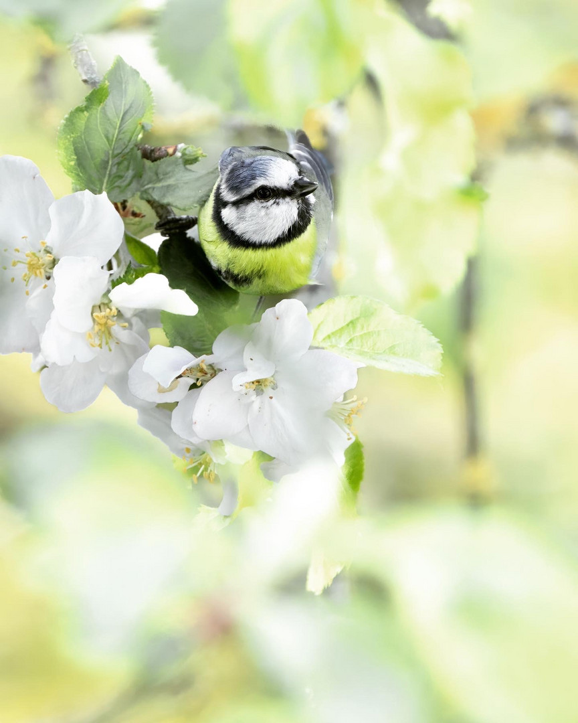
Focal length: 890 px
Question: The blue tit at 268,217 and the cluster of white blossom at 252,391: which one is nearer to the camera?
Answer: Going with the cluster of white blossom.

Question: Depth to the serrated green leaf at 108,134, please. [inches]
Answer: It's roughly 9.5 in from the lens.

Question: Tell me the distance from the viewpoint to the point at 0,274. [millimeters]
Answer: The point at 0,274 sits about 250 mm away.

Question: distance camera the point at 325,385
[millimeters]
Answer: About 237 mm.

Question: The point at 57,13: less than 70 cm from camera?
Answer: yep

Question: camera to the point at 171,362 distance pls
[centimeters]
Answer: Its depth is about 23.2 cm.

